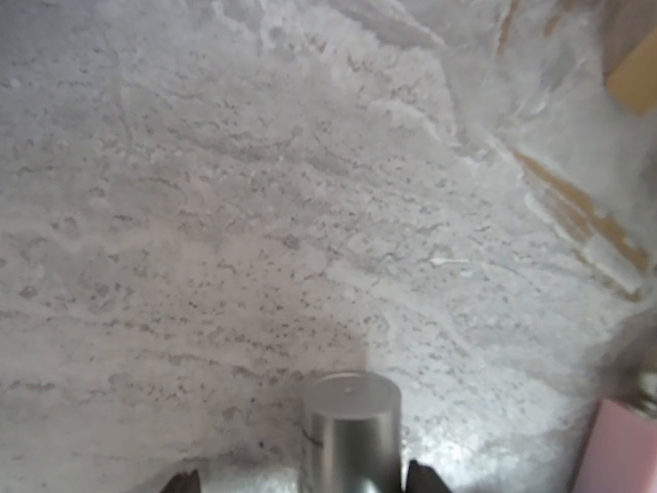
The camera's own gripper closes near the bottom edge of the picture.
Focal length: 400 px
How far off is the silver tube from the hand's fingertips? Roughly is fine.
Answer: It's 2 centimetres.
